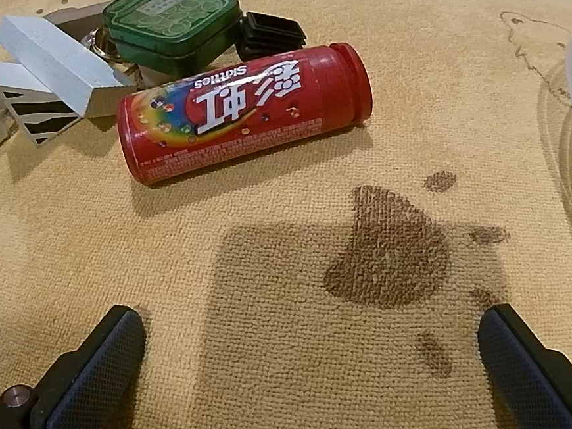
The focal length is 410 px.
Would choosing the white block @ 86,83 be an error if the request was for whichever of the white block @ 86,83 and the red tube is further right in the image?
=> yes
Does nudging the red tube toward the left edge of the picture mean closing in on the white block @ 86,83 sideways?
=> yes
